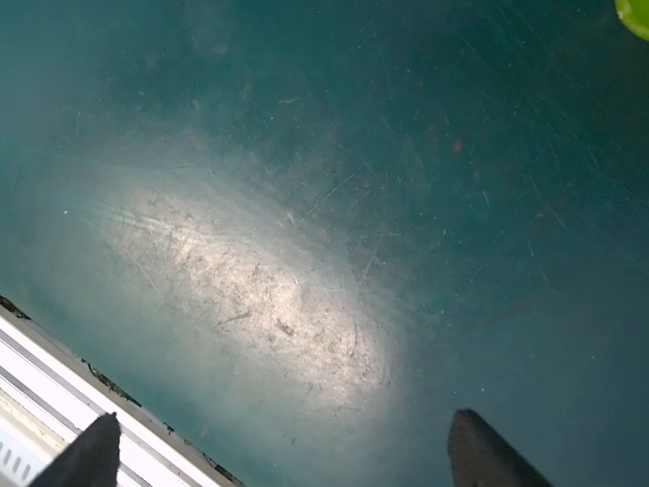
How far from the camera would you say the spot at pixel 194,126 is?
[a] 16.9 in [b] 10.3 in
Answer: b
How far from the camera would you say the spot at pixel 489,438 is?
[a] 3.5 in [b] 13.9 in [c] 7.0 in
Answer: a
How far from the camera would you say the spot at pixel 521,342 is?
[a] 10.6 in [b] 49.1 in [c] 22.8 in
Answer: a
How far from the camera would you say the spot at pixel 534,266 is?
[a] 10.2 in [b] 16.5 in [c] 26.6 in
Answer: a
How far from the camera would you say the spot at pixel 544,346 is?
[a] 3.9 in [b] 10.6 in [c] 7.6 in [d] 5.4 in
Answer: b
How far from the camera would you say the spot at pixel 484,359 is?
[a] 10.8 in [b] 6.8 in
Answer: a
